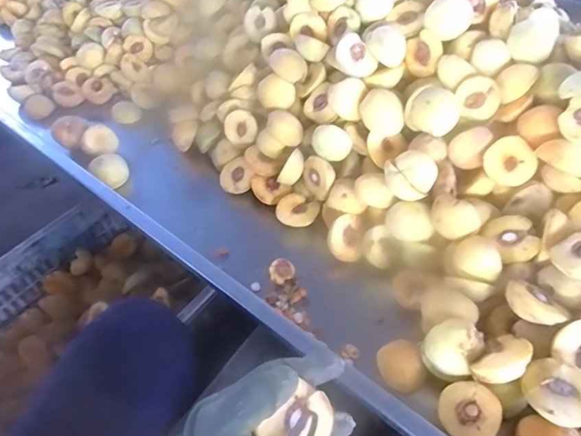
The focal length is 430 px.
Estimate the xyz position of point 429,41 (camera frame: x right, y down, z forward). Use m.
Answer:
(0.199, -0.253, 0.619)

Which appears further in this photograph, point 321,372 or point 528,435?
point 528,435

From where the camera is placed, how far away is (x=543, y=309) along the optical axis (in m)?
0.45

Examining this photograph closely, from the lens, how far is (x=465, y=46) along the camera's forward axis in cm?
60.9

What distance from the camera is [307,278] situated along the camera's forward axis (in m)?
0.59

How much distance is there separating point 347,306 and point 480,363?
0.18 m

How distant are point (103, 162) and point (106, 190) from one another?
0.08 meters

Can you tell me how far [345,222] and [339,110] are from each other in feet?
0.54

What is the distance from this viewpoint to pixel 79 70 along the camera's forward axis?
0.91 m

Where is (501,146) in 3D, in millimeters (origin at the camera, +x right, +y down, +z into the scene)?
(266, -90, 544)

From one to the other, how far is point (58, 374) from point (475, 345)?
1.486 feet

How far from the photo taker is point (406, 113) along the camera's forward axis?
59.2cm

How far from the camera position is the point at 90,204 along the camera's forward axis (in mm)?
876

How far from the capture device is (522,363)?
425 millimetres

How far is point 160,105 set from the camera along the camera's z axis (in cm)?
88.2

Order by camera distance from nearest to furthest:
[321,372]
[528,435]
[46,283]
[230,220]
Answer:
[321,372], [528,435], [230,220], [46,283]

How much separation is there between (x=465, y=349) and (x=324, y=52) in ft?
1.53

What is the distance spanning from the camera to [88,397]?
50.4 centimetres

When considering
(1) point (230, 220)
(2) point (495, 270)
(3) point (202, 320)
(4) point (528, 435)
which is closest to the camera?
(4) point (528, 435)

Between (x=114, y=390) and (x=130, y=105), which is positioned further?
(x=130, y=105)

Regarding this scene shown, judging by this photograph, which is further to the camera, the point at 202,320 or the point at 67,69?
the point at 67,69

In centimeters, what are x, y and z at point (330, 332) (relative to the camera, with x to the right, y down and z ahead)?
(5.0, 14.3, 53.6)

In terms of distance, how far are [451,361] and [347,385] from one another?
0.363ft
